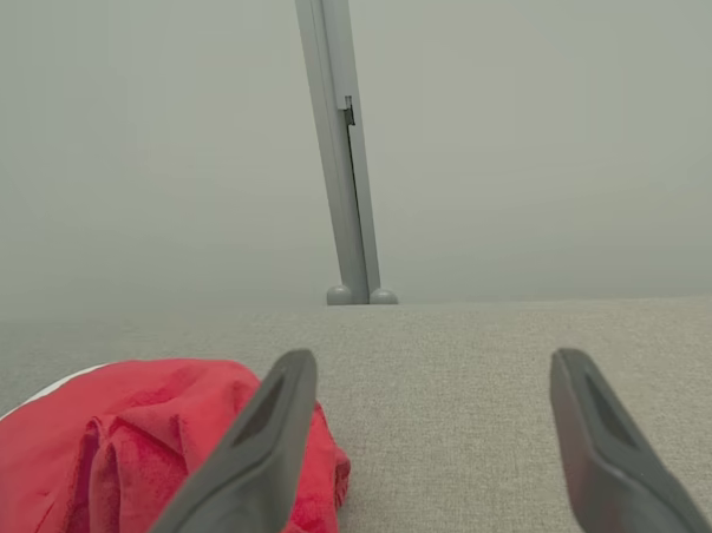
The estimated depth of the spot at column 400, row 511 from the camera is 29 cm.
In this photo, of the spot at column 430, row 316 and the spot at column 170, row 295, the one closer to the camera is the spot at column 430, row 316.
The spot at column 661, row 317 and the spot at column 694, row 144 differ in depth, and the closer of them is the spot at column 661, row 317.
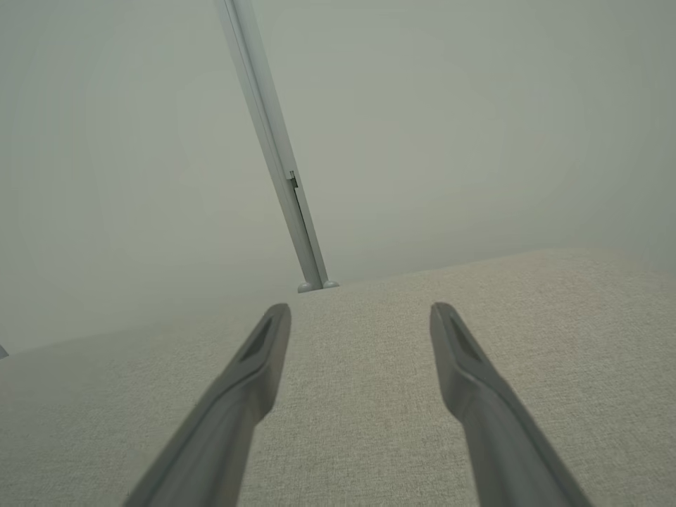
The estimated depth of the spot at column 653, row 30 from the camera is 56 cm.
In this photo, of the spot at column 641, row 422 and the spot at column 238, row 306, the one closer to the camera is the spot at column 641, row 422.
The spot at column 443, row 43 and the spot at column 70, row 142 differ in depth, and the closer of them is the spot at column 443, row 43.
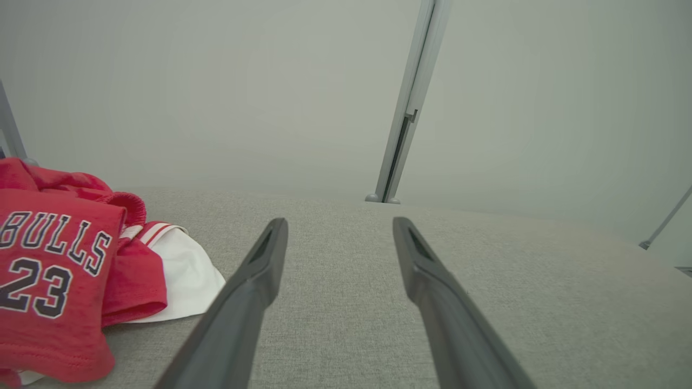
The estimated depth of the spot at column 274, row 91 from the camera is 66 cm.
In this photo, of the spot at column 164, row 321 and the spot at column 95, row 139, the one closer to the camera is the spot at column 164, row 321.
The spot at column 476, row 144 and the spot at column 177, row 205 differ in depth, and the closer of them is the spot at column 177, row 205.
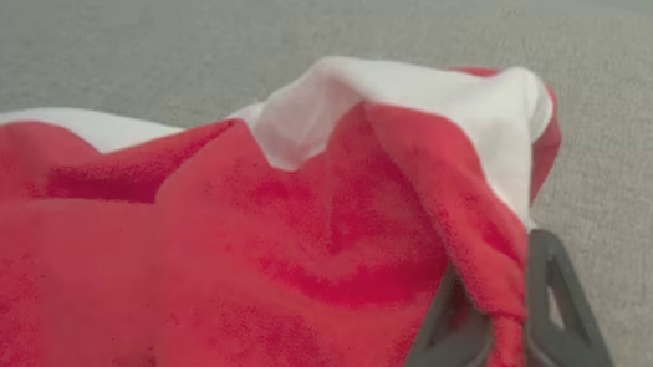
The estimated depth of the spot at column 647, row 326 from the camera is 16 cm.
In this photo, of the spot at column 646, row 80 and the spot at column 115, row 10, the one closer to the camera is the spot at column 646, row 80.
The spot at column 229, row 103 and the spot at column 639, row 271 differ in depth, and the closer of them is the spot at column 639, row 271.
